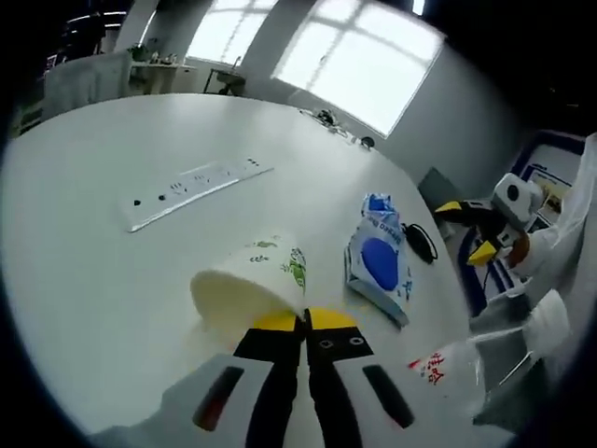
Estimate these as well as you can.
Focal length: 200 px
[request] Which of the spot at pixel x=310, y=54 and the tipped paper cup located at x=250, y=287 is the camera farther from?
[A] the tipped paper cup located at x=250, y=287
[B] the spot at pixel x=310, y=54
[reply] [B] the spot at pixel x=310, y=54
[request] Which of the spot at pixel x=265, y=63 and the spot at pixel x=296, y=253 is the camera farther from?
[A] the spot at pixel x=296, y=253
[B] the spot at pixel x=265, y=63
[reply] [B] the spot at pixel x=265, y=63
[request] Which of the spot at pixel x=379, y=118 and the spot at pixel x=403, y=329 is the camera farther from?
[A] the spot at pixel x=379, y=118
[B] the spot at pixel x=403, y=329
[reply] [A] the spot at pixel x=379, y=118
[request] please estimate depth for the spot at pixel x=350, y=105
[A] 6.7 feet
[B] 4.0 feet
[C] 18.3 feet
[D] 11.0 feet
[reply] [A] 6.7 feet
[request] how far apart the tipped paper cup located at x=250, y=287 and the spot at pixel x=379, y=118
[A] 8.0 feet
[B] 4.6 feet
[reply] [A] 8.0 feet
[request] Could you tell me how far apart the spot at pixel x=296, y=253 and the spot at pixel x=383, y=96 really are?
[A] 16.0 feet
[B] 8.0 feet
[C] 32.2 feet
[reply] [B] 8.0 feet
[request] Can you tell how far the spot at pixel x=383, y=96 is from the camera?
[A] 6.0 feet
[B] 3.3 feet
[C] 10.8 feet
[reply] [A] 6.0 feet
